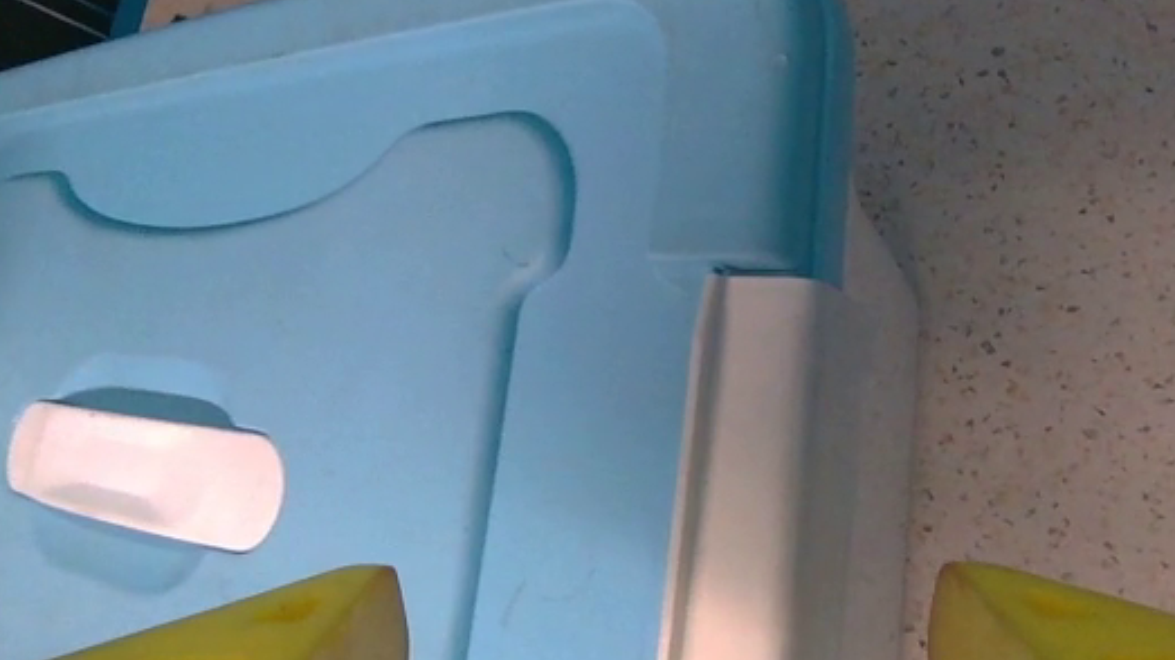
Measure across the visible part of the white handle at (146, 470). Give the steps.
Real size ≈ 2.5 cm
Edges: (137, 530), (154, 419)
Size in the image = √((154 - 137)² + (530 - 419)²) = 112 px
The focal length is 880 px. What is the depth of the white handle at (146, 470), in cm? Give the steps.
Distance from the camera = focal length · real size / size in the image = 880 · 2.5 / 112 = 19.6 cm
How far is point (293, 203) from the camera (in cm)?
19.9
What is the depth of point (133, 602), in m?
0.195
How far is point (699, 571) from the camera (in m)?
0.130
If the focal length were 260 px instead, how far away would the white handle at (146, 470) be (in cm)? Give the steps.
Distance from the camera = focal length · real size / size in the image = 260 · 2.5 / 112 = 5.8 cm
